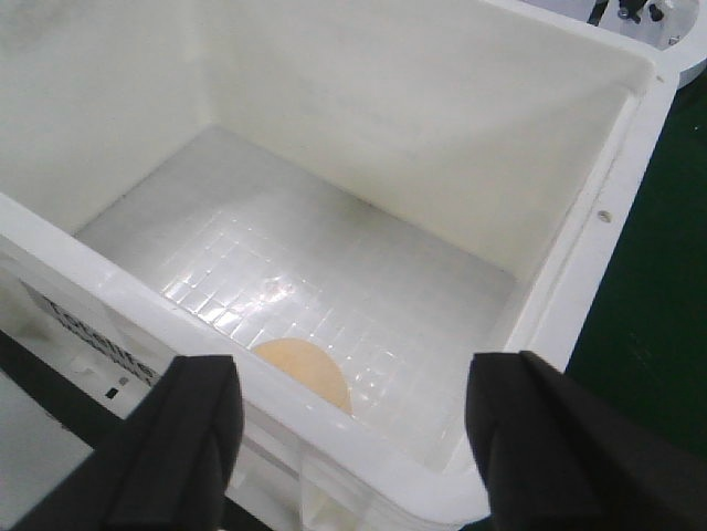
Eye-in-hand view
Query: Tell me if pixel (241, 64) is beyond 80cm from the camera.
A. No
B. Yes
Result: A
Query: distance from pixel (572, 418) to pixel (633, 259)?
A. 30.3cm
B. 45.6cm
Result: B
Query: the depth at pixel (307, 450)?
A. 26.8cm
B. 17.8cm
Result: B
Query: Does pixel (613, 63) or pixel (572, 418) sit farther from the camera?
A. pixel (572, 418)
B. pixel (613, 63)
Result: B
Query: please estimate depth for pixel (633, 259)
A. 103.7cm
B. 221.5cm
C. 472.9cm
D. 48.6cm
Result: D
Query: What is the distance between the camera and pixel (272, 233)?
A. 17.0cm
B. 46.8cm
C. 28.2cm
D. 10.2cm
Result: B
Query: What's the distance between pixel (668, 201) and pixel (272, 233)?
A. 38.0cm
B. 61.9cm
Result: A
